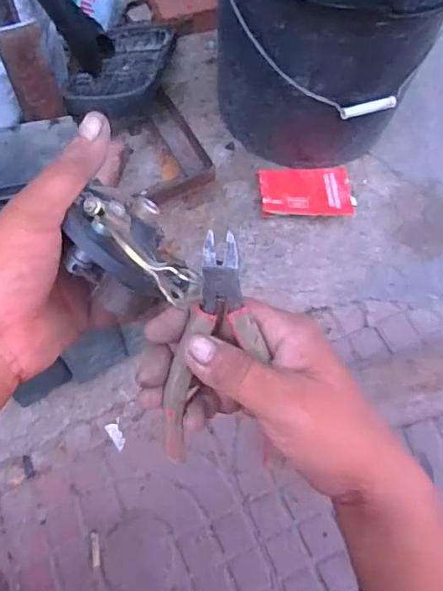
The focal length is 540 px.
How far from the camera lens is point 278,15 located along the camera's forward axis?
646 millimetres

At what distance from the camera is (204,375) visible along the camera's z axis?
11.77 inches

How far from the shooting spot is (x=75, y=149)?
11.46 inches

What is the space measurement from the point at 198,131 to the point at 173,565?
26.48 inches

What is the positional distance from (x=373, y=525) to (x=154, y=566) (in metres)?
0.471

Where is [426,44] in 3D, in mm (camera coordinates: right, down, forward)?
(281, -349, 750)

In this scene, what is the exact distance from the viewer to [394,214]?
0.897 meters

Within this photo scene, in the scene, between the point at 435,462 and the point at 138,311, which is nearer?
the point at 138,311

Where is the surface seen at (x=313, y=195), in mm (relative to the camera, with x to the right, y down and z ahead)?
(145, -163, 874)

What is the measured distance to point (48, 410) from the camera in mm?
750

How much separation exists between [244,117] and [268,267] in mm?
249

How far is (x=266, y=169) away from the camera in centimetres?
88.1

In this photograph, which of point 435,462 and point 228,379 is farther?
point 435,462

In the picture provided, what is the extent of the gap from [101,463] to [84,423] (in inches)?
2.33

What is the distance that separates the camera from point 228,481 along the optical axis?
757 millimetres

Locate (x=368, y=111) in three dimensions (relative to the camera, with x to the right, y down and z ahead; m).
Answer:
(0.205, -0.261, 0.765)

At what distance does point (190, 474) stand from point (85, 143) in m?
0.556

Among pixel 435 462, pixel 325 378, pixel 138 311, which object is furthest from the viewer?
pixel 435 462

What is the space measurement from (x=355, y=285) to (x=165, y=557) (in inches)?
18.79

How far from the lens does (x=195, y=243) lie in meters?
0.861

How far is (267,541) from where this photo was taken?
2.422ft

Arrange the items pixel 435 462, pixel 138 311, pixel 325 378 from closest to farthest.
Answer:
pixel 325 378 < pixel 138 311 < pixel 435 462
